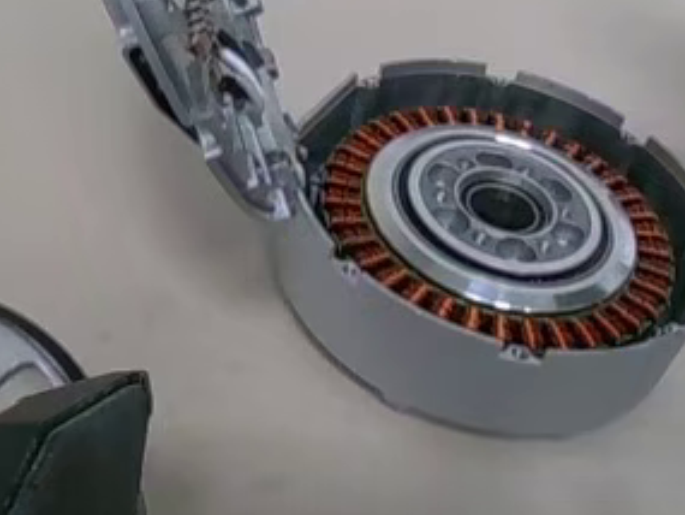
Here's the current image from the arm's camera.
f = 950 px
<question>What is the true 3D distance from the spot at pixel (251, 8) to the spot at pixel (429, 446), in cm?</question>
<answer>8.7 centimeters</answer>
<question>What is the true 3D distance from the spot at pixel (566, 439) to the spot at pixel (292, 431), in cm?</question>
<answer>5.4 centimeters</answer>
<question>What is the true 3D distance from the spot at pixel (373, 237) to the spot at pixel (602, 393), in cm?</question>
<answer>5.0 centimeters</answer>
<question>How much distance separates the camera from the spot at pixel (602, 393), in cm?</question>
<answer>17.0 centimeters</answer>
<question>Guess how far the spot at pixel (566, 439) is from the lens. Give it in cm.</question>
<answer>18.1 centimeters</answer>
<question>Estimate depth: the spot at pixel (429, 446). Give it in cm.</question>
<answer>17.1 centimeters</answer>
